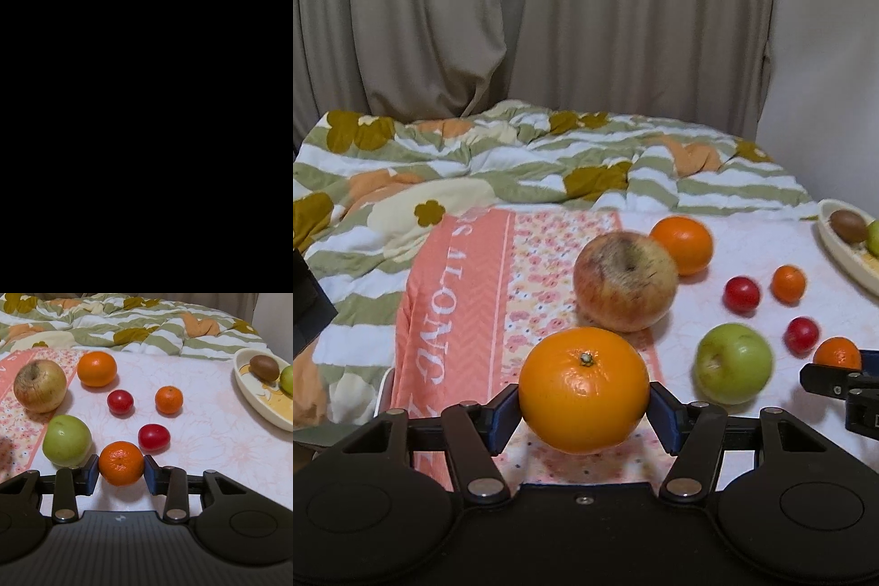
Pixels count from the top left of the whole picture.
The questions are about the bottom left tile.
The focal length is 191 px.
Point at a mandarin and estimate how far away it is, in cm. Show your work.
Location: (121, 463)
Edges: (98, 463), (144, 463)
Size in the image = 144 − 98 = 46 px
True size ≈ 3.1 cm
Depth = focal length × true size ÷ size in the image = 191 × 3.1 ÷ 46 = 12.9 cm
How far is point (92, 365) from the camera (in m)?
0.250
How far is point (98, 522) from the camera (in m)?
0.053
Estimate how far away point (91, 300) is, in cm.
103.5
